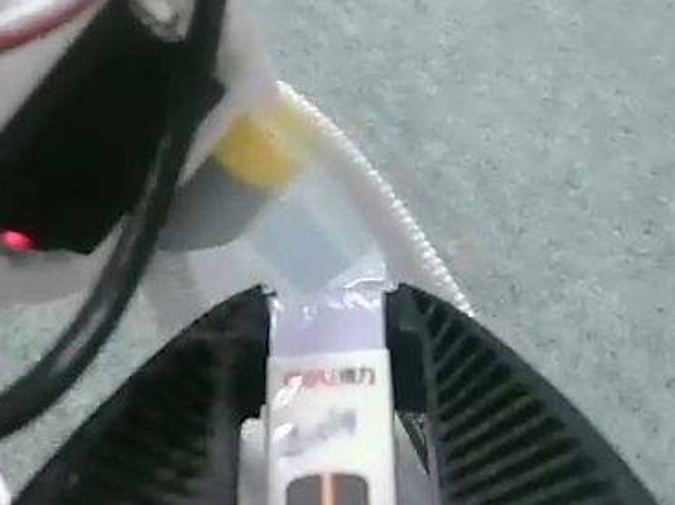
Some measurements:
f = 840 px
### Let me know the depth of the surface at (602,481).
89 mm or so.

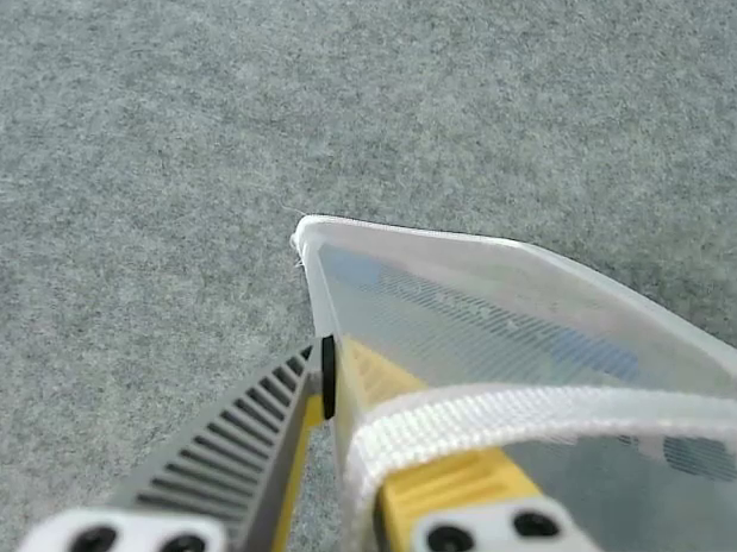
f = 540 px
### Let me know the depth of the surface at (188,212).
290 mm or so.

